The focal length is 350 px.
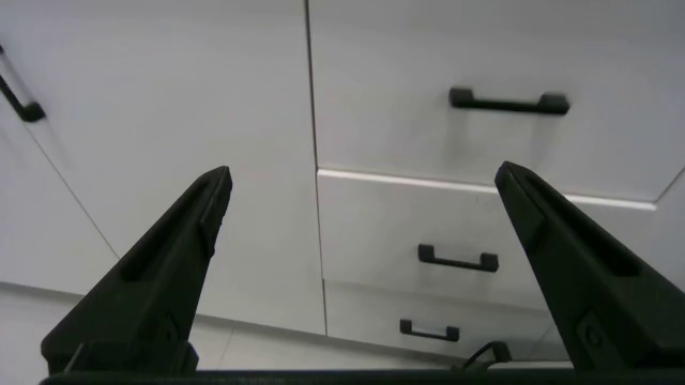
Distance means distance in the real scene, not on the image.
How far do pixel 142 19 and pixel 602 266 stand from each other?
389 mm

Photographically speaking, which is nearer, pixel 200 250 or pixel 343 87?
pixel 200 250

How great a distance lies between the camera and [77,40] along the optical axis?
0.35 meters

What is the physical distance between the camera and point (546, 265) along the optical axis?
0.329 feet

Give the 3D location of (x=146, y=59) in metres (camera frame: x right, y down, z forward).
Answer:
(-0.195, -0.138, 0.349)

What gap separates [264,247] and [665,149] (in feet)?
1.56

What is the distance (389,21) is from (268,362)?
2.225 ft

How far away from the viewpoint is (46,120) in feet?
1.39

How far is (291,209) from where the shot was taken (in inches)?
17.88

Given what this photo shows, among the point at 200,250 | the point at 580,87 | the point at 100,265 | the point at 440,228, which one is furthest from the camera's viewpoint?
the point at 100,265

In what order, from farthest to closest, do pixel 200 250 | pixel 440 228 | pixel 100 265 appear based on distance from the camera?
pixel 100 265
pixel 440 228
pixel 200 250

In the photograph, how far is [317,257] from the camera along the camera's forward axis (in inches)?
20.11

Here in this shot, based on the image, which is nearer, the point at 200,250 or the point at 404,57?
the point at 200,250

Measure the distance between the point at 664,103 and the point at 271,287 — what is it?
53.9 cm

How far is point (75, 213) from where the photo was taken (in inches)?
21.18

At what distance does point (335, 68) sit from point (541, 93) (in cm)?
18.8

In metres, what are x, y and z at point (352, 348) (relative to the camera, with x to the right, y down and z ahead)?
(0.027, 0.321, 0.733)

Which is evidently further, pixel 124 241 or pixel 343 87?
pixel 124 241

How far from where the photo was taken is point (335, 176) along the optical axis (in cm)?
40.6

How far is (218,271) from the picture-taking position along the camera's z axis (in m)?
0.57

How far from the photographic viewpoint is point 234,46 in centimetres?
32.6

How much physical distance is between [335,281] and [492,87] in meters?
0.36

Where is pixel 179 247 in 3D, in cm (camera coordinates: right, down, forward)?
(-4.1, 1.3, 8.9)
